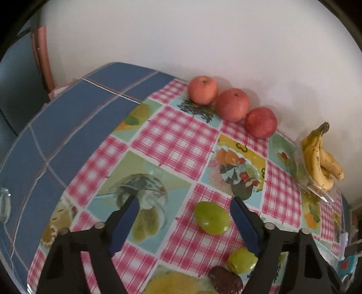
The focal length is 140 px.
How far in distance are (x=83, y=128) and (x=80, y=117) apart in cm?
4.0

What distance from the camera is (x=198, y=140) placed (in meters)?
0.246

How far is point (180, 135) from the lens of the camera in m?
0.244

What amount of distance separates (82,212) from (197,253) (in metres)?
0.172

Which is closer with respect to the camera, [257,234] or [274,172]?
[257,234]

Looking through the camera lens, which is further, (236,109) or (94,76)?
(94,76)

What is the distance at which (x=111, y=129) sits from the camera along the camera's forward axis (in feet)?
0.746

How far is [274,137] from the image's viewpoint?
31.1cm

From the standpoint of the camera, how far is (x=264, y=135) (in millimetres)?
267

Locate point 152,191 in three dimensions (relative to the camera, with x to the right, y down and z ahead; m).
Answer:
(-0.043, 0.046, 0.189)

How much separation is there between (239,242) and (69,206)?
26.1 centimetres

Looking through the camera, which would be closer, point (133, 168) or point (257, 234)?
point (257, 234)

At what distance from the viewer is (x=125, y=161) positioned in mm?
203

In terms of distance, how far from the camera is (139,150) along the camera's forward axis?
0.217m

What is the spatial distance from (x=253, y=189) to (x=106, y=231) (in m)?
0.225

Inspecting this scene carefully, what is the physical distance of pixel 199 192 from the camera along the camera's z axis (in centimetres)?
20.1

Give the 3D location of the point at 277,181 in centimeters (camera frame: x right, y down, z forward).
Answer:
(19.3, 4.6, 23.6)
